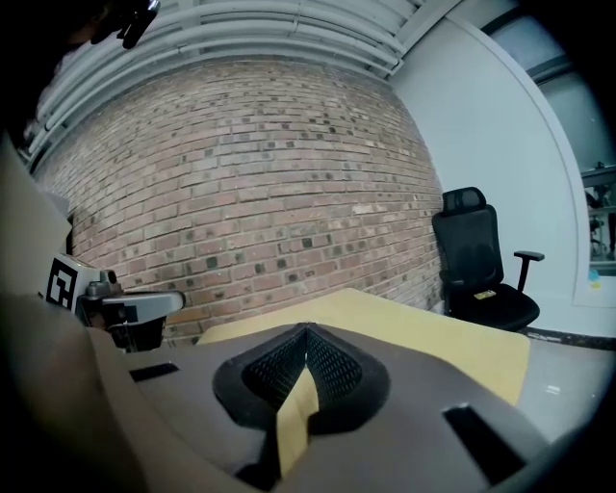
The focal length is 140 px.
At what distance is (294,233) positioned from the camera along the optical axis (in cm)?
57.8

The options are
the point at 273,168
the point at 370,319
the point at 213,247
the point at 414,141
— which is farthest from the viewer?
the point at 414,141

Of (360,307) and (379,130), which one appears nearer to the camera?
(360,307)

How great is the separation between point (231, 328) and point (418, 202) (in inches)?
49.14

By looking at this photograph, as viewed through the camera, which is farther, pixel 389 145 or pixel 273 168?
pixel 389 145

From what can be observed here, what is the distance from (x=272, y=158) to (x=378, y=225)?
60.4 cm

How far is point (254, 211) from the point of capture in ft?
1.76

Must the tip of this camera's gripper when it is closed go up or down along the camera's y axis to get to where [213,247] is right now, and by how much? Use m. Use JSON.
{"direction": "up", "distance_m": 0.066}

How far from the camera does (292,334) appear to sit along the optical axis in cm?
9.3

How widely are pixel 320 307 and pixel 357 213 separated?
1.518 ft

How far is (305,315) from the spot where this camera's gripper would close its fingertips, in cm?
39.5

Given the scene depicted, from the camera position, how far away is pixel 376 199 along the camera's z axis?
0.71m

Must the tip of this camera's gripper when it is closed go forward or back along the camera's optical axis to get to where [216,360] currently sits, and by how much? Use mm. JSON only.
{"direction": "back", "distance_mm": 58}

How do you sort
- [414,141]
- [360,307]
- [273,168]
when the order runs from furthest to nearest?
[414,141] → [273,168] → [360,307]

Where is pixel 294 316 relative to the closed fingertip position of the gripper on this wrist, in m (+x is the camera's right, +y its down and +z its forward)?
(-0.043, 0.170, 0.369)

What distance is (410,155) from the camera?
847mm

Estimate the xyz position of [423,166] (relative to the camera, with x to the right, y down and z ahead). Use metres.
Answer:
(0.936, -0.694, 0.896)

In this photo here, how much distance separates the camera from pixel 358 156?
69.2 centimetres

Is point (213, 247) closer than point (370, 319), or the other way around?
point (370, 319)

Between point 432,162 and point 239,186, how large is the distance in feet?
5.14

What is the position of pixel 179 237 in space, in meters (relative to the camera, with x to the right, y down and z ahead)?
(-0.495, -0.054, 0.448)

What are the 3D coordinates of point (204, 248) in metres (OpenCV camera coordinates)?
(-0.390, -0.010, 0.477)

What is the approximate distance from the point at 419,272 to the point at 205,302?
1154mm

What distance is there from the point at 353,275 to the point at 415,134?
4.611ft

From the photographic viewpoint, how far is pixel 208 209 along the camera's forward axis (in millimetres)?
484

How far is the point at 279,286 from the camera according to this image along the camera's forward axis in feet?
1.82

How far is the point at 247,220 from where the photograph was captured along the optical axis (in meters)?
0.53
